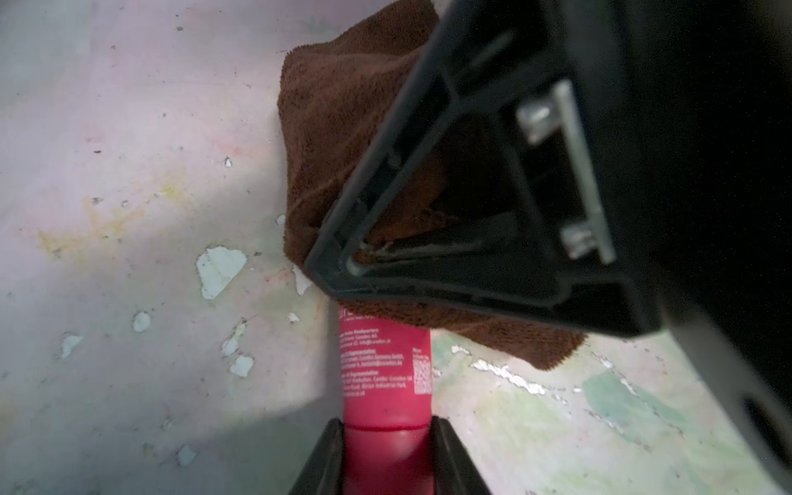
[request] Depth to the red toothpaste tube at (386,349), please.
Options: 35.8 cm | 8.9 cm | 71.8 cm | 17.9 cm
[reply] 8.9 cm
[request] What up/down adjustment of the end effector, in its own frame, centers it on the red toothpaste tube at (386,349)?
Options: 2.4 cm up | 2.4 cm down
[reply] 2.4 cm up
